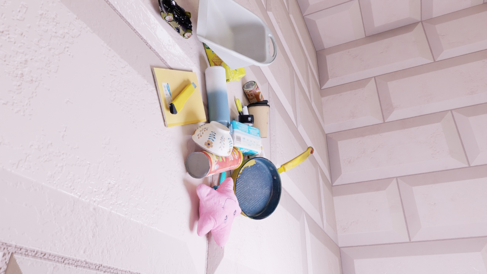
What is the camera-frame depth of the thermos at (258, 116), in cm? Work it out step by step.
Opposite edges: (257, 101), (266, 137)
Real size parallel to the image plane ≈ 14.3 cm
Size in pixels = √((266 − 257)² + (137 − 101)²) = 37 px
Focal length ≈ 350 px
Distance from the camera = focal length × real size ÷ size in pixels = 350 × 14.3 ÷ 37 = 135.3 cm
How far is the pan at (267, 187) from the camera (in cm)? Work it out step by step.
Opposite edges: (309, 146), (260, 219)
Real size parallel to the image plane ≈ 28.9 cm
Size in pixels = √((309 − 260)² + (219 − 146)²) = 88 px
Distance from the camera = focal length × real size ÷ size in pixels = 350 × 28.9 ÷ 88 = 114.9 cm
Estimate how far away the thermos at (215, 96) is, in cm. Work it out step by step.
Opposite edges: (219, 66), (225, 126)
Real size parallel to the image plane ≈ 18.0 cm
Size in pixels = √((225 − 219)² + (126 − 66)²) = 60 px
Distance from the camera = focal length × real size ÷ size in pixels = 350 × 18.0 ÷ 60 = 105.0 cm
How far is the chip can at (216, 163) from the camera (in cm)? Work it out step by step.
Opposite edges: (185, 166), (243, 158)
Real size parallel to the image plane ≈ 16.0 cm
Size in pixels = √((243 − 185)² + (166 − 158)²) = 59 px
Distance from the camera = focal length × real size ÷ size in pixels = 350 × 16.0 ÷ 59 = 94.9 cm
